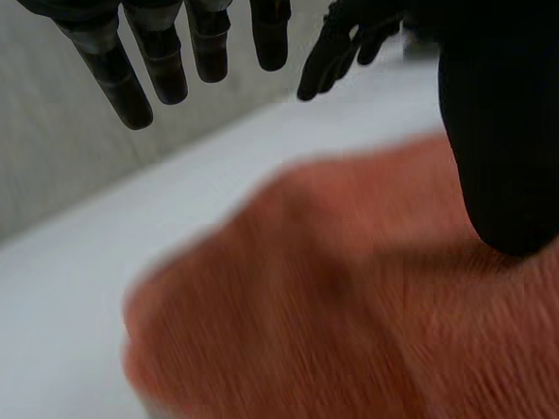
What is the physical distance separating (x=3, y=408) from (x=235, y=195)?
0.265 m

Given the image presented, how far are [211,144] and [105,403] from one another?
1.727ft

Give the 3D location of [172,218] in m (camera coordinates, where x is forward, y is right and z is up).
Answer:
(0.426, -0.123, -0.010)

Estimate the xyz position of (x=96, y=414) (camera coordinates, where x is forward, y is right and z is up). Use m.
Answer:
(0.205, -0.102, -0.115)

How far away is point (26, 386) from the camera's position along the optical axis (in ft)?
0.815

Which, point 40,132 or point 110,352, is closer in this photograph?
point 110,352

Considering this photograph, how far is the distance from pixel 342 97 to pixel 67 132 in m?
0.456

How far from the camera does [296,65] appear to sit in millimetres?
764

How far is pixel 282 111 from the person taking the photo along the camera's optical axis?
0.749m

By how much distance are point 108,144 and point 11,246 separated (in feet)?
0.670

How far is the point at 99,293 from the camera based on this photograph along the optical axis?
1.082 feet

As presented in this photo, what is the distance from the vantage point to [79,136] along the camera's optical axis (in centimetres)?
57.3

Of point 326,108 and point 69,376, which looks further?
point 326,108

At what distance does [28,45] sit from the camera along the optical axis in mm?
518

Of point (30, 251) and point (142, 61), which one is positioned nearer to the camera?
point (30, 251)

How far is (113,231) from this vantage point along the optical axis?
44.8cm

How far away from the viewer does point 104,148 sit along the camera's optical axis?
595 mm

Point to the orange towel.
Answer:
(358, 312)
